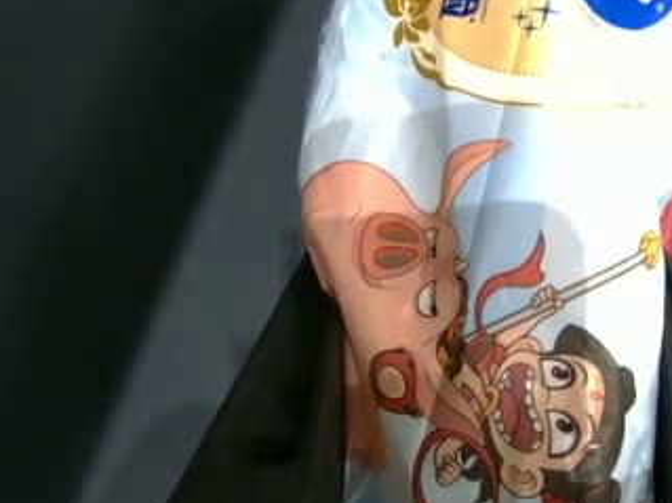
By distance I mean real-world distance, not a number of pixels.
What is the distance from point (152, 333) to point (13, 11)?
0.477 feet

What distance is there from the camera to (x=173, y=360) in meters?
0.242

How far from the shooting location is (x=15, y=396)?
0.843 feet

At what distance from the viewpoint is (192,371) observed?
240mm

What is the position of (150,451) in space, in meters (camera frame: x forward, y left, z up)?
(0.233, 0.060, -0.066)

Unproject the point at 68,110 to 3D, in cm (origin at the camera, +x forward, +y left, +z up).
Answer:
(28.2, 10.0, 5.3)

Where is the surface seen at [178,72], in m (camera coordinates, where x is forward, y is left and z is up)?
(0.278, 0.059, 0.068)

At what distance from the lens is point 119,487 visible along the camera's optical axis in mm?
233

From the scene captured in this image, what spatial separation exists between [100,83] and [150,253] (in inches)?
2.87

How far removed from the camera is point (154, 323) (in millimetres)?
249

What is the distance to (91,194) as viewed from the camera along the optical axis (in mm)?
271

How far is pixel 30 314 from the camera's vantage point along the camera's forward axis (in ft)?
0.866

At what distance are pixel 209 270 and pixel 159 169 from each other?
0.142 ft

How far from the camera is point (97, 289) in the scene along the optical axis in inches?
10.15

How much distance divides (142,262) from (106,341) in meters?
0.030

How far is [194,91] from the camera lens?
0.906 ft
